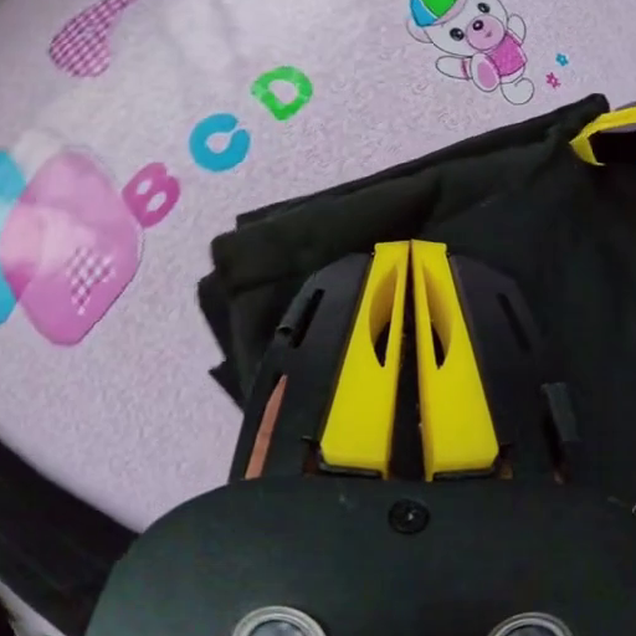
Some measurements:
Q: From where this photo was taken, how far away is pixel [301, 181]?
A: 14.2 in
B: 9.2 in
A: B
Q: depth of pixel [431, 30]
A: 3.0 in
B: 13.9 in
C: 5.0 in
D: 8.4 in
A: D
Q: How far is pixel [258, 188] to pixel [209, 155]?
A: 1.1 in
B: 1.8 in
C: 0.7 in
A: B
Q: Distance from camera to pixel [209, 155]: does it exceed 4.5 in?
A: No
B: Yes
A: B
